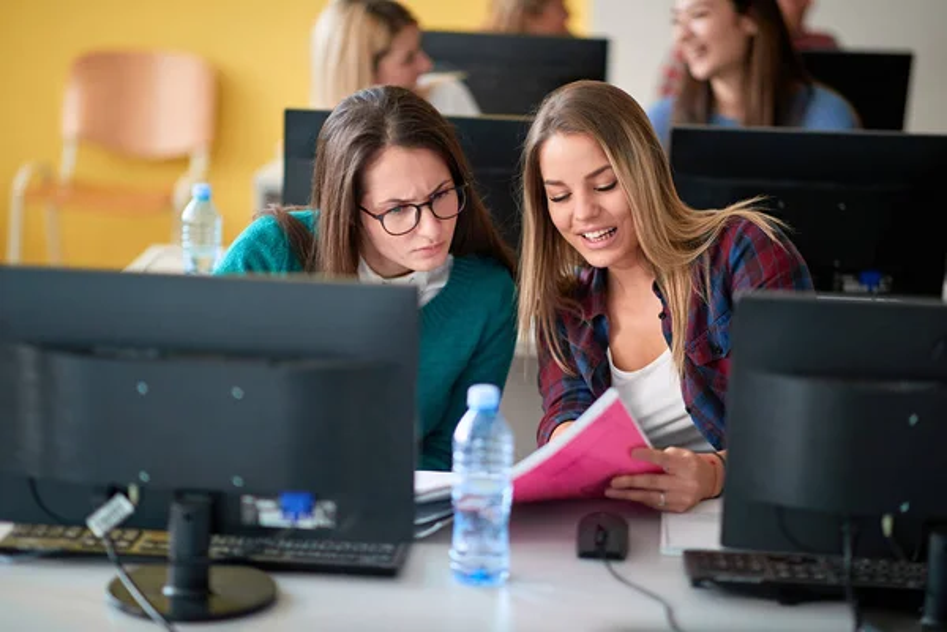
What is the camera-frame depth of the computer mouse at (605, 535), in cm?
172.9
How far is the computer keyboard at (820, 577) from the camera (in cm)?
161.5
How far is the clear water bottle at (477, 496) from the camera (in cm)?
170.4
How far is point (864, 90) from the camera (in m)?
3.72
